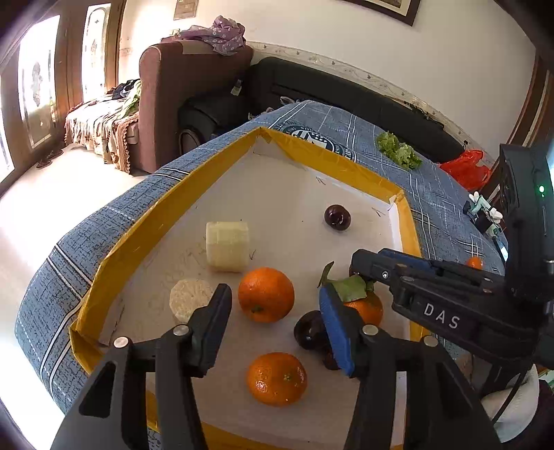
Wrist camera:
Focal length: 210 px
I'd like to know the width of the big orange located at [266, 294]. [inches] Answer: approx. 1.4 inches
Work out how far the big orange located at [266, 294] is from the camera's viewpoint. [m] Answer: approx. 0.124 metres
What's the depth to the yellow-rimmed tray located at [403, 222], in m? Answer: approx. 0.232 metres
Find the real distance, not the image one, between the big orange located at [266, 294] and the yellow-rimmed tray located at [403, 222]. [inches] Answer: approx. 8.0 inches
